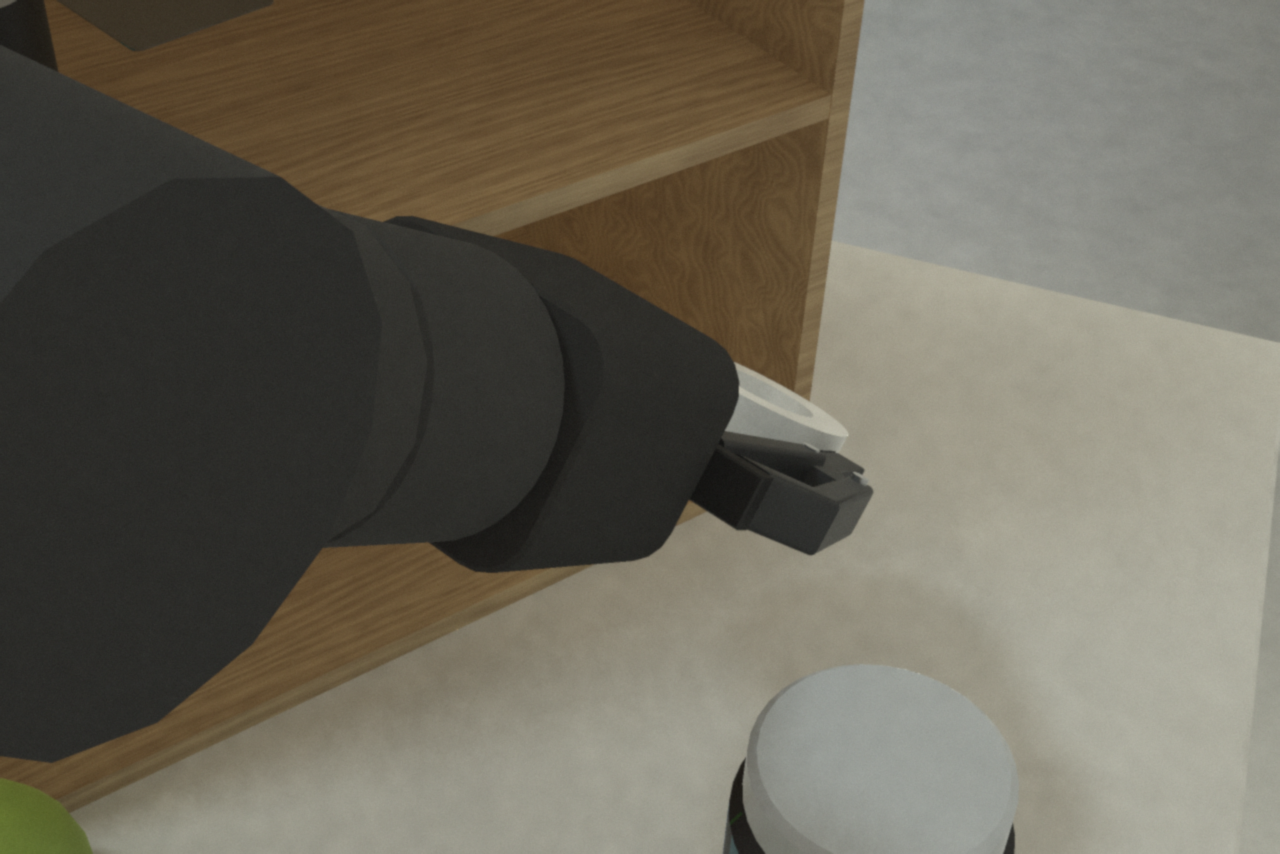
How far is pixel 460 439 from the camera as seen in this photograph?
287 mm

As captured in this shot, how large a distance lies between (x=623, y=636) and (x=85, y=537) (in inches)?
14.86

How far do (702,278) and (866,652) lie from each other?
6.10 inches

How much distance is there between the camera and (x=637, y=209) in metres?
0.65

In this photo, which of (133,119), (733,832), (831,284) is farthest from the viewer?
(831,284)

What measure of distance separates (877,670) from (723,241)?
0.26m

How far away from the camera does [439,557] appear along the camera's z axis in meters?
0.58

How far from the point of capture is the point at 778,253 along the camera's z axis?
0.58 meters

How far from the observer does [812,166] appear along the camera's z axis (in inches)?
21.60

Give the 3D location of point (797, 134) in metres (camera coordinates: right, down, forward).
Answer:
(0.051, -0.096, 0.549)

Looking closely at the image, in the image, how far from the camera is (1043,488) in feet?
2.08

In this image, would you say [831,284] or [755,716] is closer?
[755,716]

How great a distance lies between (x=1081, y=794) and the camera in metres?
0.52

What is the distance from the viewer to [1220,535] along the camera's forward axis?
2.023 feet

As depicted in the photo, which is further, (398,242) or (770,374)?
(770,374)

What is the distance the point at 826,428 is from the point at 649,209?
20.9 cm

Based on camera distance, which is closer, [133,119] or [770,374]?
[133,119]

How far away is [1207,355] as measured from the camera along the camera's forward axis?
2.296 ft

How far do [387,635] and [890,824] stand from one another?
24.8 cm

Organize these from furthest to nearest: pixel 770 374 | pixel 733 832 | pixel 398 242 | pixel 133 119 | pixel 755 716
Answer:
pixel 770 374, pixel 755 716, pixel 733 832, pixel 398 242, pixel 133 119

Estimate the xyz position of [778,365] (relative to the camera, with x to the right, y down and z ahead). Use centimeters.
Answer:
(5.0, -2.2, 60.7)

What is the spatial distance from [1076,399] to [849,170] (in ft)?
5.88

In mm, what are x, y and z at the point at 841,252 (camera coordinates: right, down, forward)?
(89, -78, 747)
